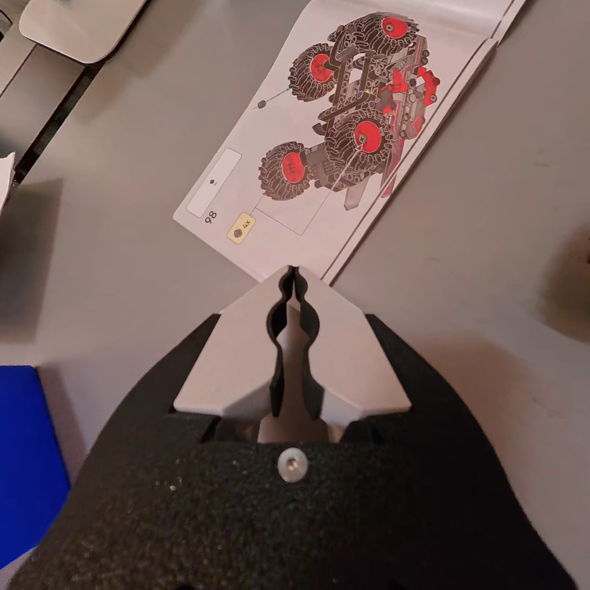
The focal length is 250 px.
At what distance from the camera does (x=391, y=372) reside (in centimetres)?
7.4

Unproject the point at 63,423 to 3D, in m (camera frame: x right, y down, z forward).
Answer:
(-0.168, 0.093, 0.179)

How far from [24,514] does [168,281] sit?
0.155 meters

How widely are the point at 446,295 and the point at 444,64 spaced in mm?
134

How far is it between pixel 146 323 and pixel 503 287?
0.222 metres

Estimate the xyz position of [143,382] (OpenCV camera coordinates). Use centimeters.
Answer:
(-4.3, 2.5, 7.1)

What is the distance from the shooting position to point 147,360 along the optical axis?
0.565ft

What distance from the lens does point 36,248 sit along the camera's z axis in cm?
21.6

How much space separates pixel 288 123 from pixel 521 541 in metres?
0.211

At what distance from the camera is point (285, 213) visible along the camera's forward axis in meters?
0.162

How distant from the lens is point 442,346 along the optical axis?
0.429 feet

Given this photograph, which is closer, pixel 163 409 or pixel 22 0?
pixel 163 409

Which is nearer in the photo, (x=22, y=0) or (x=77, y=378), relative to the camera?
(x=77, y=378)

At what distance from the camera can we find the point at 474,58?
0.138 metres

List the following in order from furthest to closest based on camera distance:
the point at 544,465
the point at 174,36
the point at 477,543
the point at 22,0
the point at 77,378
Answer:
the point at 22,0, the point at 174,36, the point at 77,378, the point at 544,465, the point at 477,543

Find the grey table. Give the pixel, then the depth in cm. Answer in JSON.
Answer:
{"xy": [127, 159], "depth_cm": 20.7}

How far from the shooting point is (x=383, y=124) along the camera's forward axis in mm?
151

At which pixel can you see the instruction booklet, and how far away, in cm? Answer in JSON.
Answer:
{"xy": [281, 245], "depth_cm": 15.9}

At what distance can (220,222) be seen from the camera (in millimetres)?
174
